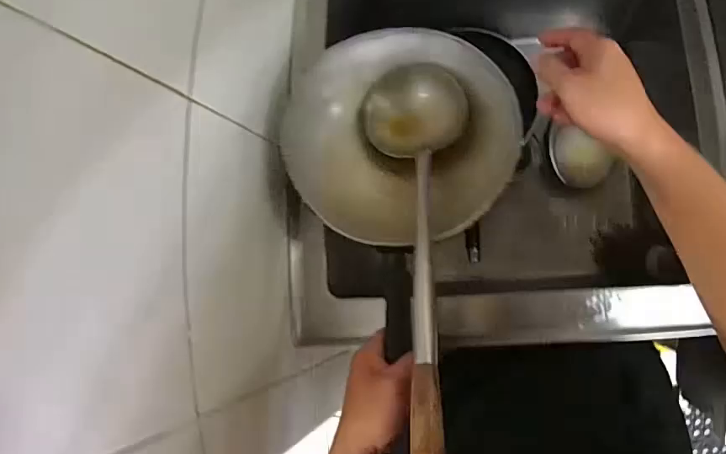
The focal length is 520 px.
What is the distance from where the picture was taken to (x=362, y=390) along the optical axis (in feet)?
1.605

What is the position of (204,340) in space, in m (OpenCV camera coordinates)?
(-0.155, 0.104, 0.474)

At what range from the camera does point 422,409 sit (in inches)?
16.41

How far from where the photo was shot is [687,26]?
580 millimetres

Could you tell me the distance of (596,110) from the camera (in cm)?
39.5

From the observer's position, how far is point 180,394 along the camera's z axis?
42.8cm

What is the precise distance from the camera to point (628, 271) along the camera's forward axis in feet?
3.073

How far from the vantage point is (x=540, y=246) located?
1.014 meters

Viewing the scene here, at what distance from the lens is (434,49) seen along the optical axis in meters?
0.613

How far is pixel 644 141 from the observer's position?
1.207ft
